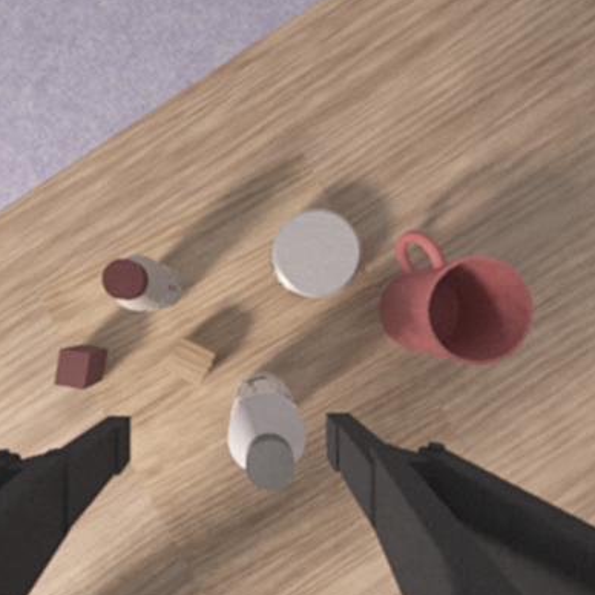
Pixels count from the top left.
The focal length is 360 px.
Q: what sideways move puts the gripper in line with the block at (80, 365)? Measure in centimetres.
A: 14.4 to the left
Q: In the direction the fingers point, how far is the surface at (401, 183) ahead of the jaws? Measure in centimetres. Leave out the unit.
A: 22.3
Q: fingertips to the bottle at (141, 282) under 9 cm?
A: No
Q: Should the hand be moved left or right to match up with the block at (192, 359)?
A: left
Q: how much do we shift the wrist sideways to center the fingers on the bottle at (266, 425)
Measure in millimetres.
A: 20 to the right
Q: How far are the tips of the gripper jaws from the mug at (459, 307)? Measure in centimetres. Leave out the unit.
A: 31.7
